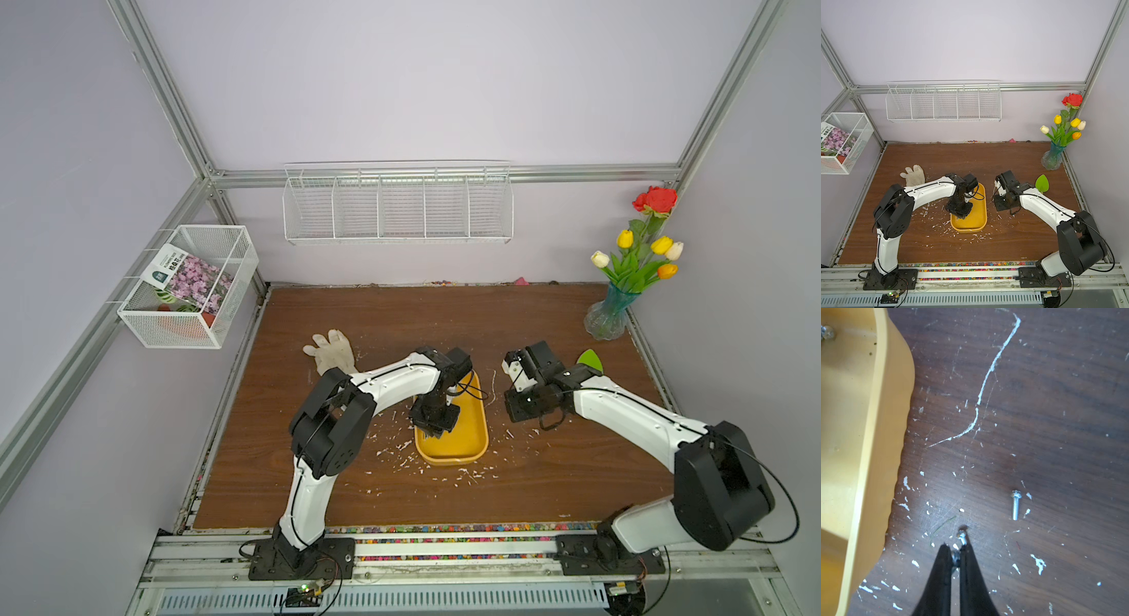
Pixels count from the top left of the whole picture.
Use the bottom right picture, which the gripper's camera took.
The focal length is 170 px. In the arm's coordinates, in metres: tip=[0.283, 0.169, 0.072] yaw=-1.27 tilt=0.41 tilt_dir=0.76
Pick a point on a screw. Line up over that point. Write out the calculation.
Screw: pixel (962, 535)
Going straight down, the gripper lands at: (966, 511)
Error right in the picture ≈ -0.002 m
Error up in the picture ≈ -0.021 m
Picture right, in the arm's axes = (cos(yaw), sin(yaw)) = (cos(-1.27), sin(-1.27)) = (0.296, -0.955)
Picture up, in the arm's axes = (-sin(yaw), cos(yaw)) = (0.955, 0.296)
Move = error right × picture right + error up × picture up = -0.002 × (0.296, -0.955) + (-0.021) × (0.955, 0.296) = (-0.021, -0.004) m
New position = tip + move = (0.283, 0.169) + (-0.021, -0.004) = (0.262, 0.165) m
Length of the move = √((-0.021)² + (-0.004)²) = 0.021 m
Lined up before the move (within 0.02 m)? 0.021 ≥ 0.02, so no
